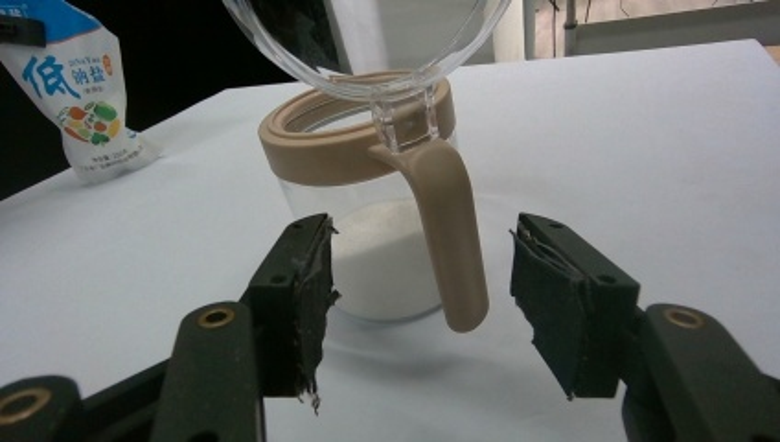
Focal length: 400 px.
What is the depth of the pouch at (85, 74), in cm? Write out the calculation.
True size ~ 9.4 cm
Edge pixels: (38, 107), (120, 51)
Size in pixels = sqrt((120 - 38)**2 + (107 - 51)**2) = 99 px
Depth = focal length * true size / size in pixels = 400 * 9.4 / 99 = 38.0 cm
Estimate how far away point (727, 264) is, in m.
0.173
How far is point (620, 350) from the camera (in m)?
0.072
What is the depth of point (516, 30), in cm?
205.1
